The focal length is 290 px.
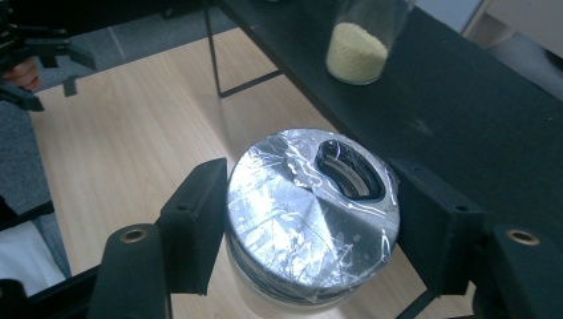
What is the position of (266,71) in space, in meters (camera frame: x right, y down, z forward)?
(-0.037, -0.219, 0.711)

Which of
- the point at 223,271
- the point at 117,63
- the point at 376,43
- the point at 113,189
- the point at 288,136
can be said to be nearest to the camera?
the point at 288,136

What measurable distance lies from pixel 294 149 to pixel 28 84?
0.59 m

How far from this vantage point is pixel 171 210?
0.07 meters

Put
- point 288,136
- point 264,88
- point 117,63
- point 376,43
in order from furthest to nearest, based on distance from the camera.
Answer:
point 117,63, point 264,88, point 376,43, point 288,136

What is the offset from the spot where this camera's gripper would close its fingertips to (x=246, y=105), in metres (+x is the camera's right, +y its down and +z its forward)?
(-0.087, -0.129, 0.536)

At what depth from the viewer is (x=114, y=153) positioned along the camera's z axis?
1.848 ft

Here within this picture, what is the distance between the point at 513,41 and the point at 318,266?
8.457 ft

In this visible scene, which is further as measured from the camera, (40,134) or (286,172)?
(40,134)

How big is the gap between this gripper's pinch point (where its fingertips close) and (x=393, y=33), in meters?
0.19

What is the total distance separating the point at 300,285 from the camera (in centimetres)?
7.3

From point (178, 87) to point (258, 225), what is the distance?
66.0cm

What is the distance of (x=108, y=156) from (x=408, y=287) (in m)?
0.59

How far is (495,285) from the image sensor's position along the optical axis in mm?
63

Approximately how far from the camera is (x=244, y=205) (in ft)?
0.28

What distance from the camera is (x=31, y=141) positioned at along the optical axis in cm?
127.5

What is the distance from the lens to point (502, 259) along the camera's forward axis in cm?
6.0

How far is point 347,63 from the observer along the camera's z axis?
256 millimetres

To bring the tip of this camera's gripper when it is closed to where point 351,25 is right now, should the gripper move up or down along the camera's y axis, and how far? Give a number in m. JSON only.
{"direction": "up", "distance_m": 0.115}

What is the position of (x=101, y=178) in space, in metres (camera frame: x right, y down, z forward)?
(-0.332, 0.034, 0.532)

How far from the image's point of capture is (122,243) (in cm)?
6.3

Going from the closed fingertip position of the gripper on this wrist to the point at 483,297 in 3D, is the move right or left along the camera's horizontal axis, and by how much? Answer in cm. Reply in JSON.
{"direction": "right", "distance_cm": 3.8}

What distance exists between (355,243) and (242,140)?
53.1cm

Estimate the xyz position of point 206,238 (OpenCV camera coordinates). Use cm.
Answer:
(-2.0, 2.1, 7.8)

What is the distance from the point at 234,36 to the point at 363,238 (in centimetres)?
79.9

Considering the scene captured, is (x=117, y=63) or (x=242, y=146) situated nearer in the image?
(x=242, y=146)

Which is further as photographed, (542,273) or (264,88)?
(264,88)
